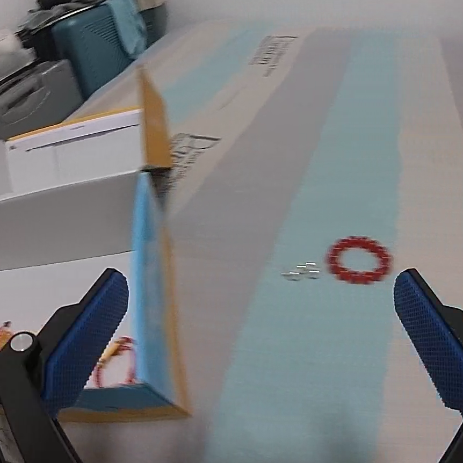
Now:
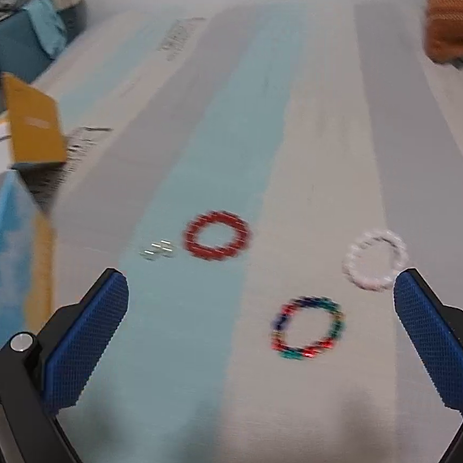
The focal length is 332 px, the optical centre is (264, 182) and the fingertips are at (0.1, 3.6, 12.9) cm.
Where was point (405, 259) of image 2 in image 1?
out of view
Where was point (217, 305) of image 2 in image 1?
[369, 327]
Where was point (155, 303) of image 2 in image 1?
[303, 324]
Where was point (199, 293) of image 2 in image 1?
[350, 315]
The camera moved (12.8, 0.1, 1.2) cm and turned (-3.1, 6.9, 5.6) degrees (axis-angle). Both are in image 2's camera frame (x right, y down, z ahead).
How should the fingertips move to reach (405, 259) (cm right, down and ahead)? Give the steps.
Same point in image 1: out of view, so can't triangulate
Estimated depth: about 31.5 cm
Right of the camera: about 14.6 cm
Down from the camera: about 7.9 cm
Offset = (right, down, depth) - fingertips = (14.6, 7.9, 31.5) - (0.1, 3.6, 12.9) = (14.5, 4.3, 18.6) cm
Would closing now pinch that exact spot? no
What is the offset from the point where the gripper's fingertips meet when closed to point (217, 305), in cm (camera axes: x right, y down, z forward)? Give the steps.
Same point in image 1: (369, 327)
Lens distortion: too large to triangulate
Estimated depth: about 30.8 cm
Right of the camera: about -4.6 cm
Down from the camera: about 12.0 cm
Offset = (right, down, depth) - fingertips = (-4.6, 12.0, 30.8) - (0.1, 3.6, 12.9) = (-4.7, 8.4, 17.9) cm
Would closing now pinch that exact spot? no
